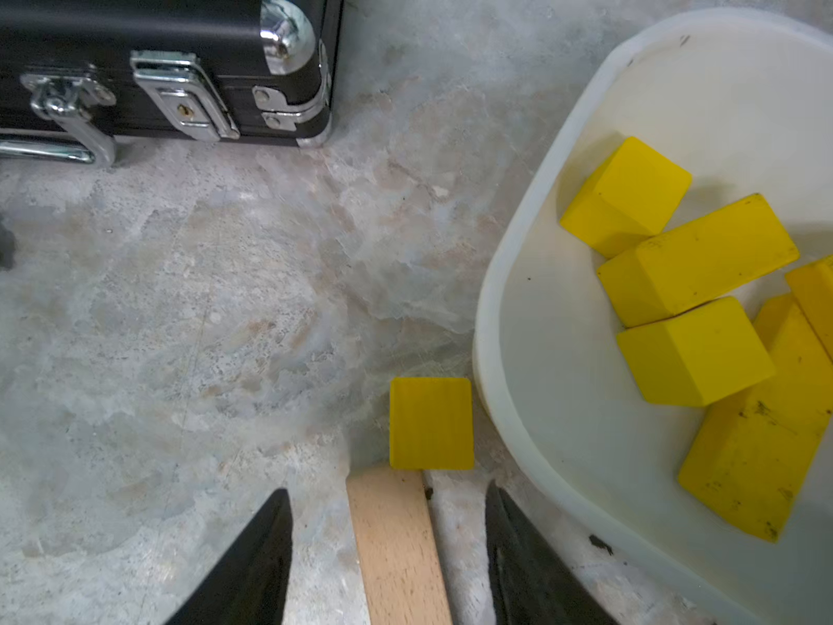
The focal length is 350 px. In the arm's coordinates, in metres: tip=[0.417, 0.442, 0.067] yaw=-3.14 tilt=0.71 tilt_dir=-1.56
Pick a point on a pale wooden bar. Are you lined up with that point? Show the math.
Pale wooden bar: pixel (399, 552)
Spot straight below the gripper: (382, 477)
Error right in the image ≈ 0.006 m
Error up in the image ≈ -0.024 m
Image right, in the arm's axes = (cos(yaw), sin(yaw)) = (cos(-3.14), sin(-3.14)) = (-1.000, -0.002)
Image up, in the arm's axes = (-sin(yaw), cos(yaw)) = (0.002, -1.000)
Move = error right × image right + error up × image up = 0.006 × (-1.000, -0.002) + (-0.024) × (0.002, -1.000) = (-0.006, 0.024) m
Goal = tip + move = (0.417, 0.442) + (-0.006, 0.024) = (0.411, 0.466) m
Length of the move = √((-0.006)² + 0.024²) = 0.025 m
Lined up (within 0.02 m)? 0.025 ≥ 0.02, so no
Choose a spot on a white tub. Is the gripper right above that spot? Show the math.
White tub: pixel (493, 325)
Spot straight below the gripper: (382, 477)
Error right in the image ≈ 0.029 m
Error up in the image ≈ 0.045 m
Image right, in the arm's axes = (cos(yaw), sin(yaw)) = (cos(-3.14), sin(-3.14)) = (-1.000, -0.002)
Image up, in the arm's axes = (-sin(yaw), cos(yaw)) = (0.002, -1.000)
Move = error right × image right + error up × image up = 0.029 × (-1.000, -0.002) + 0.045 × (0.002, -1.000) = (-0.029, -0.045) m
Goal = tip + move = (0.417, 0.442) + (-0.029, -0.045) = (0.388, 0.397) m
Length of the move = √((-0.029)² + (-0.045)²) = 0.054 m
Lined up (within 0.02 m)? 0.054 ≥ 0.02, so no
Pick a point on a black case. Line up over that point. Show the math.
Black case: pixel (88, 32)
Spot straight below the gripper: (382, 477)
Error right in the image ≈ -0.106 m
Error up in the image ≈ 0.142 m
Image right, in the arm's axes = (cos(yaw), sin(yaw)) = (cos(-3.14), sin(-3.14)) = (-1.000, -0.002)
Image up, in the arm's axes = (-sin(yaw), cos(yaw)) = (0.002, -1.000)
Move = error right × image right + error up × image up = -0.106 × (-1.000, -0.002) + 0.142 × (0.002, -1.000) = (0.106, -0.142) m
Goal = tip + move = (0.417, 0.442) + (0.106, -0.142) = (0.523, 0.300) m
Length of the move = √(0.106² + (-0.142)²) = 0.177 m
Already lined up (within 0.02 m)? 0.177 ≥ 0.02, so no
